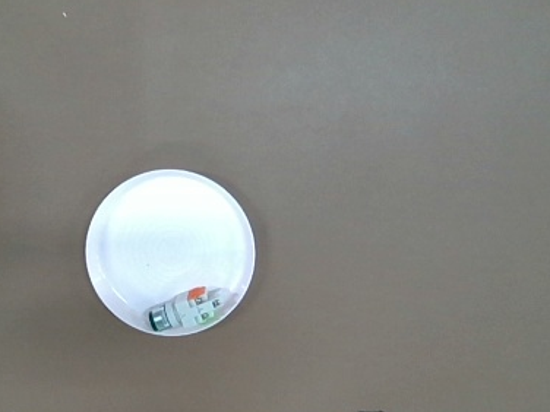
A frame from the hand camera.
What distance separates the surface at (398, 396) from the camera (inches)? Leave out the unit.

26.0

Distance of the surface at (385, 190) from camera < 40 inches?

Yes

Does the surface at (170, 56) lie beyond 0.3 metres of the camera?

Yes

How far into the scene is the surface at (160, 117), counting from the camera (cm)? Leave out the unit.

60.8

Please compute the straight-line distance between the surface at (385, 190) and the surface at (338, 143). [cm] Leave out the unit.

7.3

